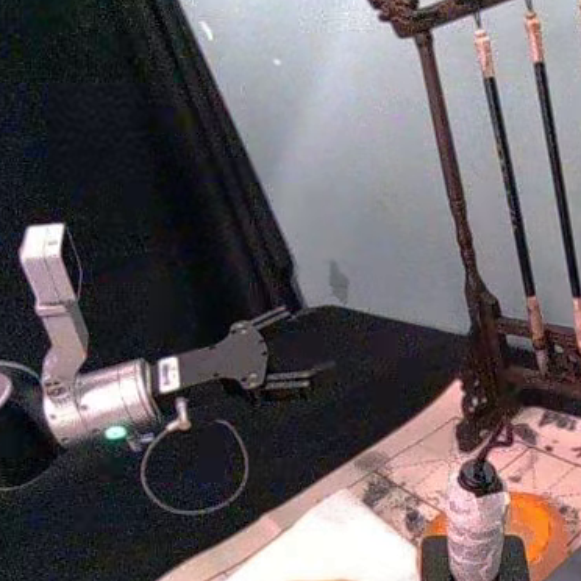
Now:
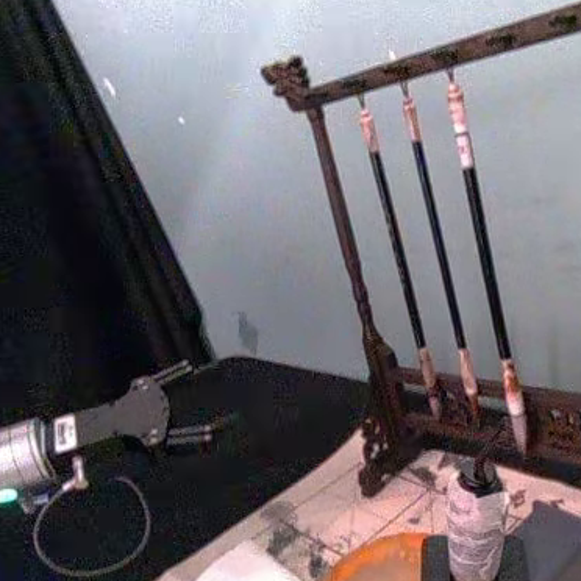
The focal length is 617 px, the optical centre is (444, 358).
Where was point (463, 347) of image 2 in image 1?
[577, 296]
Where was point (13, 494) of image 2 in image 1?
[121, 431]
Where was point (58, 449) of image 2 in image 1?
[162, 389]
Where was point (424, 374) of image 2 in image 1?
[531, 324]
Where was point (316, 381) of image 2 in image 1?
[407, 333]
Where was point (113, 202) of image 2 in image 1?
[210, 149]
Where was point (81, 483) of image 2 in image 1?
[185, 424]
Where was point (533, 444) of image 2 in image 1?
out of view
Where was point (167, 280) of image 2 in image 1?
[261, 228]
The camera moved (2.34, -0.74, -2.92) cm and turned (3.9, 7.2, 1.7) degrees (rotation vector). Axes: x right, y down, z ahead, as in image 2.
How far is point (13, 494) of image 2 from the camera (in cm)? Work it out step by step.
Same point in image 1: (121, 431)
Lens distortion: too large to triangulate
Estimated depth ≈ 48.5 cm
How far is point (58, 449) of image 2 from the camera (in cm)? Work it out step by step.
Same point in image 1: (162, 389)
Lens distortion: small
Corrected for the turn = (162, 389) rotated by (-3.9, -7.2, -1.7) degrees = (62, 445)
Parallax in x = 62 − 58 = 4 px, too small to triangulate
Estimated depth ≈ 49.1 cm
